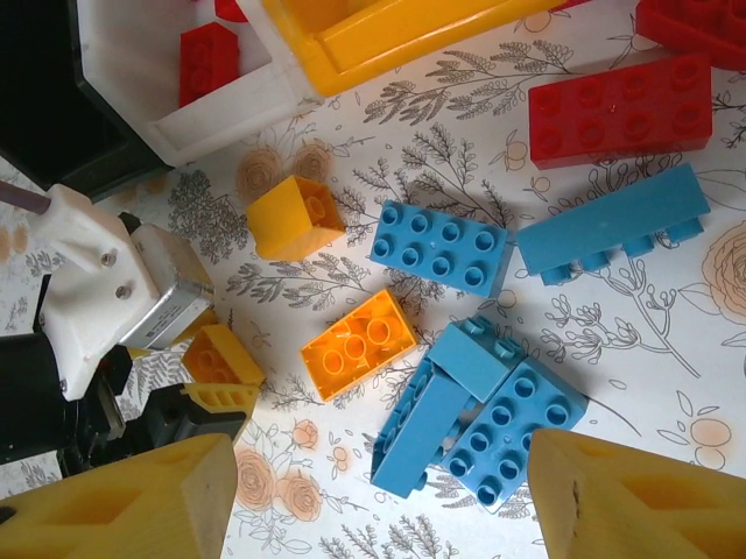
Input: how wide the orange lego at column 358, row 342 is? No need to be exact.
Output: In reality, the orange lego at column 358, row 342 is 3 cm wide.
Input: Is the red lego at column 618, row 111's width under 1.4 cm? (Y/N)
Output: N
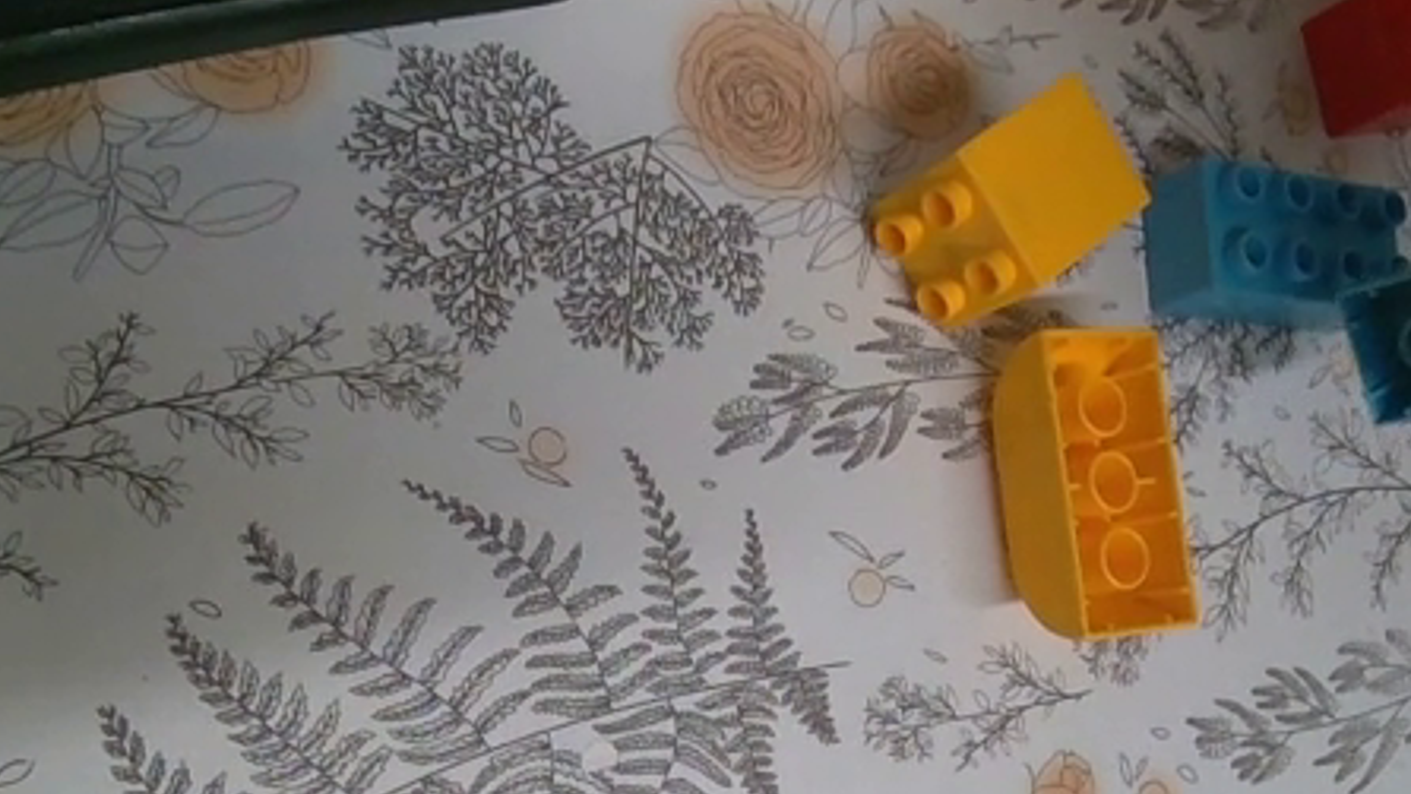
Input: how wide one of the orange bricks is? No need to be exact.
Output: In reality, one of the orange bricks is 4 cm wide.
